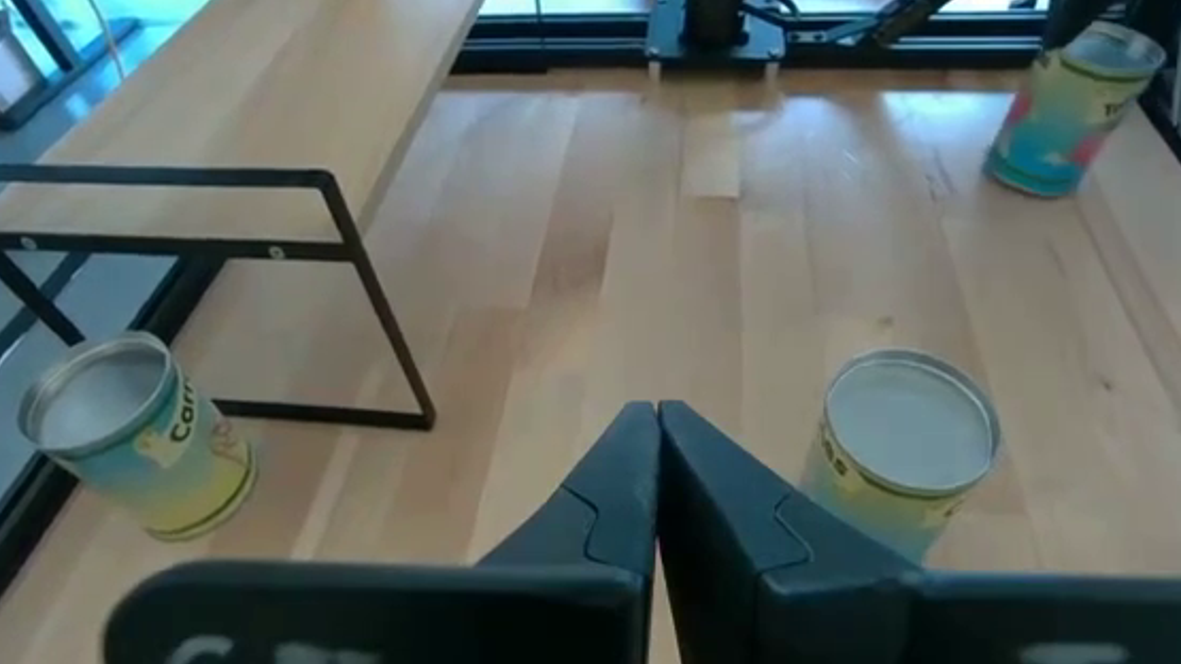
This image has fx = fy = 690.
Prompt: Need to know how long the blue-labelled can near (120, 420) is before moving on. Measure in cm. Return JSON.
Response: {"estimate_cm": 11.3}

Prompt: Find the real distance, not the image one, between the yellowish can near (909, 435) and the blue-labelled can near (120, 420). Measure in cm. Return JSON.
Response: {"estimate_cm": 35.2}

